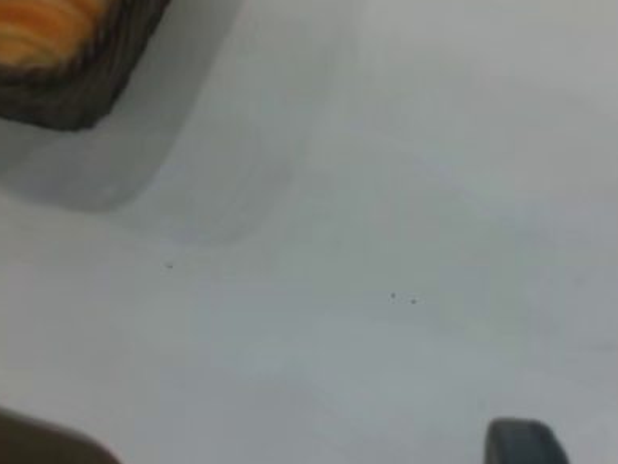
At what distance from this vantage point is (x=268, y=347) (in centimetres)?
43.8

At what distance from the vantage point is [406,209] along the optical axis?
0.469 m

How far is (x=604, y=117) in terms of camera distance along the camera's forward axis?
0.492m

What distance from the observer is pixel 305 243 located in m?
0.461

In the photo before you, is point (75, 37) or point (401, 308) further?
point (401, 308)

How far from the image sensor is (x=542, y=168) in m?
0.479

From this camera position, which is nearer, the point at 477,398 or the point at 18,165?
the point at 477,398

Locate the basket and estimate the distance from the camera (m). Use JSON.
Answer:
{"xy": [67, 100], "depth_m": 0.393}

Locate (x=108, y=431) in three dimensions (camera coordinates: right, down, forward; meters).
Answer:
(-0.087, 0.087, 0.420)

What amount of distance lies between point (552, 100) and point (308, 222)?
5.63 inches

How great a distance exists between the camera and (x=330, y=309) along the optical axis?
1.464ft

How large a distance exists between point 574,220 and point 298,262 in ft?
0.442

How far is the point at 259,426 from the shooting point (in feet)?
1.385

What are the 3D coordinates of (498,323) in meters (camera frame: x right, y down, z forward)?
(0.087, 0.042, 0.444)

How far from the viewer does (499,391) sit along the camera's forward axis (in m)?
0.430

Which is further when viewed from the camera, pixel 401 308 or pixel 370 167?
pixel 370 167

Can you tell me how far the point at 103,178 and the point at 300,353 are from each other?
0.436 ft

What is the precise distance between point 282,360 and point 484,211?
12.3cm
